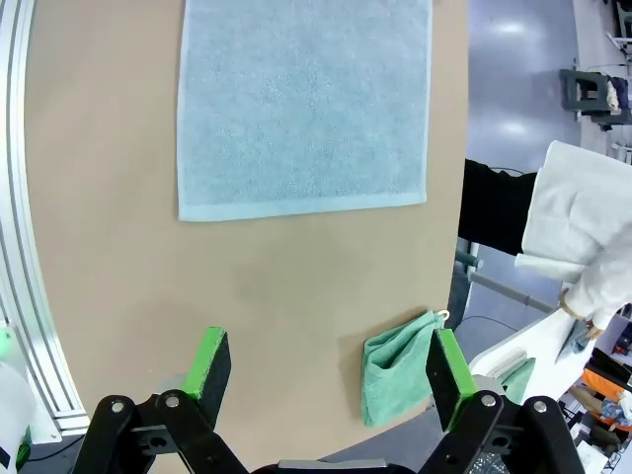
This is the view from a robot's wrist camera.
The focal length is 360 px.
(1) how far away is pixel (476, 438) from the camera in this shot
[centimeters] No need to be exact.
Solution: 8 centimetres
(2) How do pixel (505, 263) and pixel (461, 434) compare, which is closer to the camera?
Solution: pixel (461, 434)
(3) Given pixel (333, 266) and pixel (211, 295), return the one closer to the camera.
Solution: pixel (211, 295)
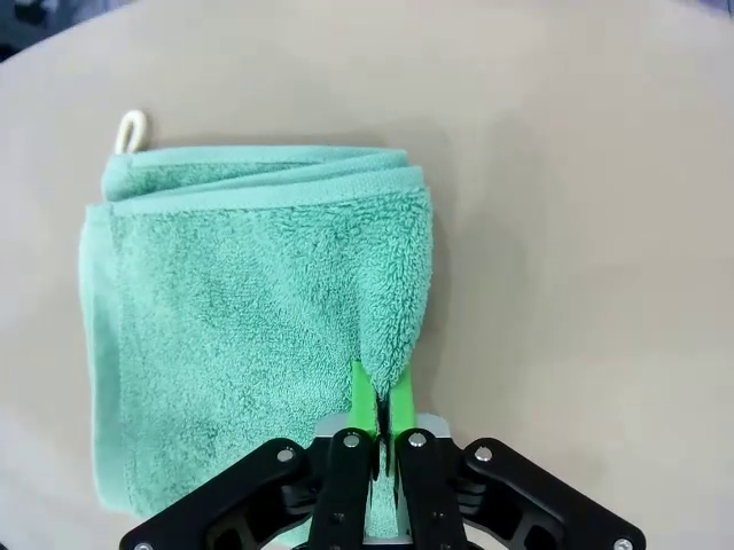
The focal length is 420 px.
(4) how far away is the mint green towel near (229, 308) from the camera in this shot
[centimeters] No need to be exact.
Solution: 15 centimetres
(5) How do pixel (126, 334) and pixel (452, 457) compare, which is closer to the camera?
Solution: pixel (452, 457)
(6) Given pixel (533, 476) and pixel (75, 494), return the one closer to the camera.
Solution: pixel (533, 476)
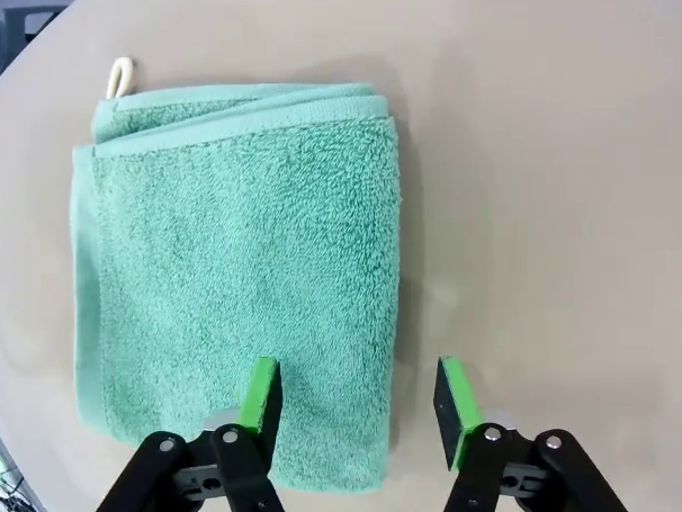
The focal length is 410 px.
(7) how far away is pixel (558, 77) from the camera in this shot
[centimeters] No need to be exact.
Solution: 12 centimetres
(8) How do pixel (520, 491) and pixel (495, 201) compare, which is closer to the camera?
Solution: pixel (520, 491)
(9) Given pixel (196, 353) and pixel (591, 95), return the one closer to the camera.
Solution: pixel (591, 95)
